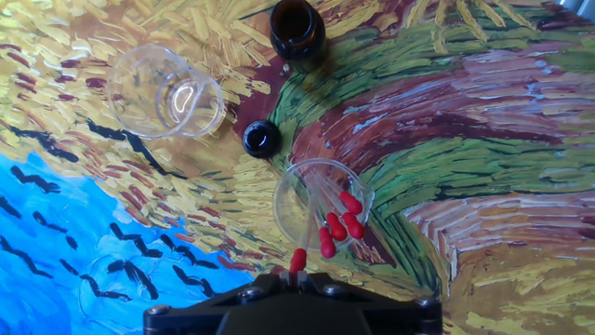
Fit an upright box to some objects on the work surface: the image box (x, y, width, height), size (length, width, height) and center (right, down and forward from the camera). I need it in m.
1. black bottle cap: [243, 120, 38, 39]; [0.040, 0.040, 0.020]; [-0.040, -0.032, 0.477] m

